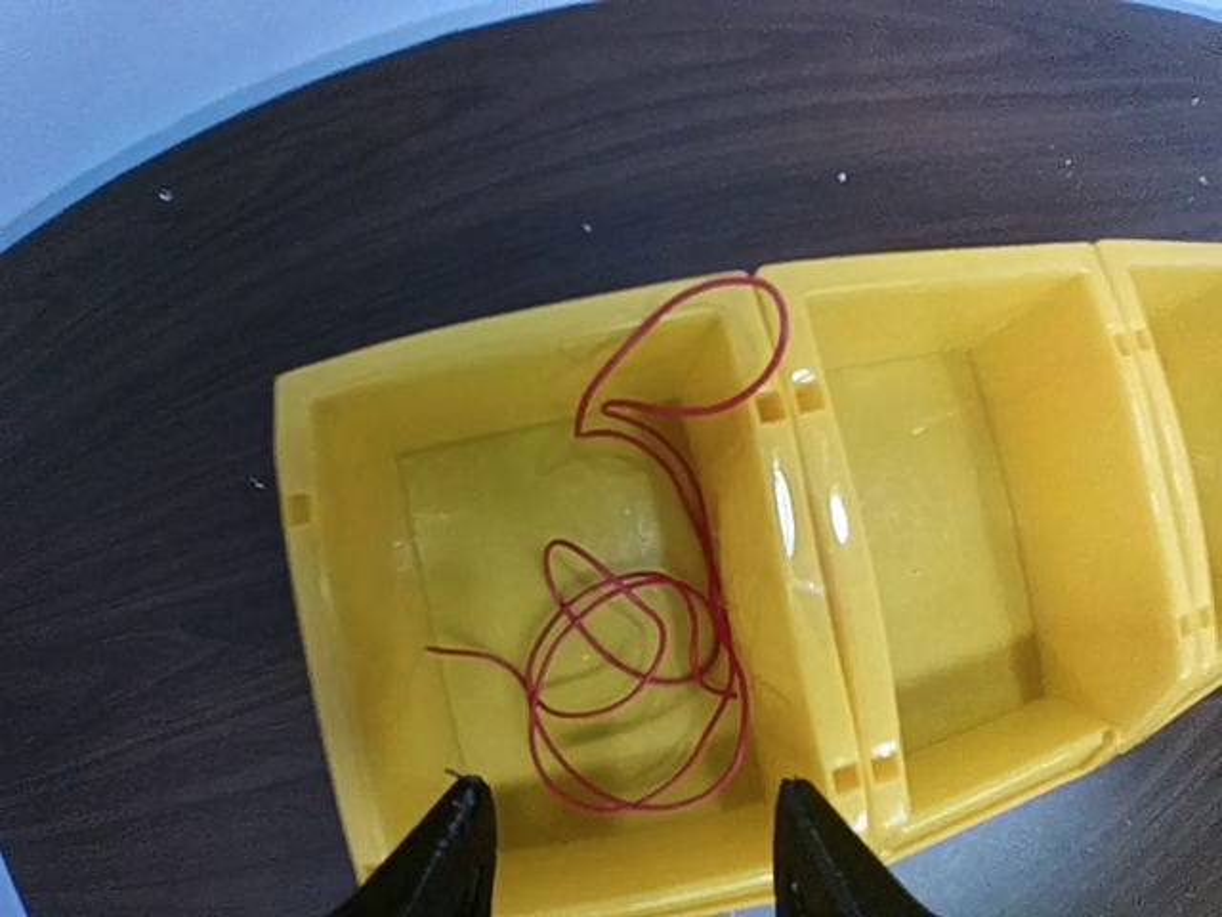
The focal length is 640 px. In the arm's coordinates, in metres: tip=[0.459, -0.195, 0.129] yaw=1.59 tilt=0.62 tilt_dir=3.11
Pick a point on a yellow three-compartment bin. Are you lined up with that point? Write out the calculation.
Yellow three-compartment bin: at (965, 497)
Going straight down, the gripper lands at: (620, 702)
Error right in the image ≈ 0.130 m
Error up in the image ≈ 0.071 m
Image right, in the arm's axes = (cos(yaw), sin(yaw)) = (cos(1.59), sin(1.59)) = (-0.019, 1.000)
Image up, in the arm's axes = (-sin(yaw), cos(yaw)) = (-1.000, -0.019)
Move = error right · image right + error up · image up = 0.130 · (-0.019, 1.000) + 0.071 · (-1.000, -0.019) = (-0.073, 0.129) m
Goal = tip + move = (0.459, -0.195) + (-0.073, 0.129) = (0.386, -0.066) m
Distance to move = √((-0.073)² + 0.129²) = 0.148 m
Lined up (within 0.02 m)? 0.148 ≥ 0.02, so no
